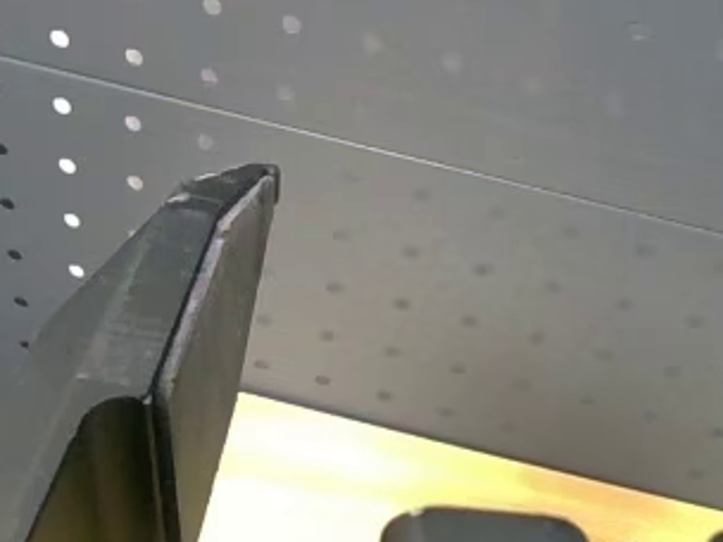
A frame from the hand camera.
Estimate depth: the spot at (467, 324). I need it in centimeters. 31.9 cm.
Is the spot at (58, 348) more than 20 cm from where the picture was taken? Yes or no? No.
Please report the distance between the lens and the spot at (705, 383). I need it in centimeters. 31.0 cm.
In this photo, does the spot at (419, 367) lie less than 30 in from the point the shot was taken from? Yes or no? Yes.
